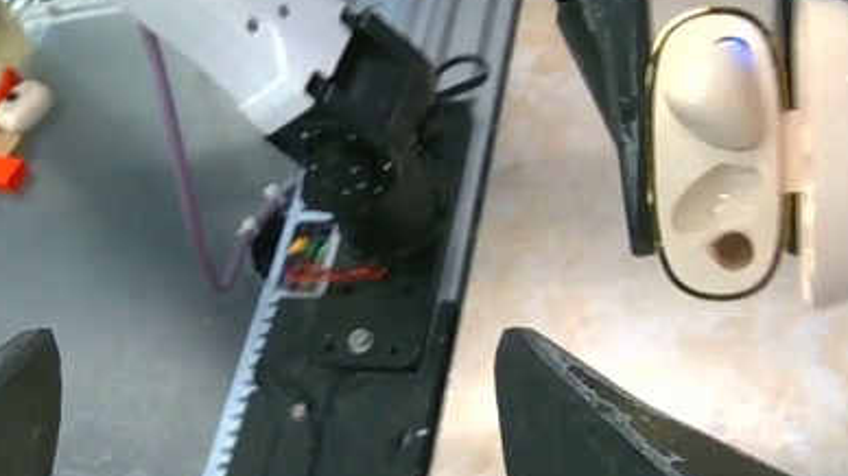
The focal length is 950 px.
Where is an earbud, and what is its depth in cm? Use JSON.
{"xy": [711, 97], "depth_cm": 16.5}
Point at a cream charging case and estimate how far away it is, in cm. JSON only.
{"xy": [763, 167], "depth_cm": 16.7}
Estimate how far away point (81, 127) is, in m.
0.809
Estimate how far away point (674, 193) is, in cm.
17.4
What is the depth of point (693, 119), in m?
0.168
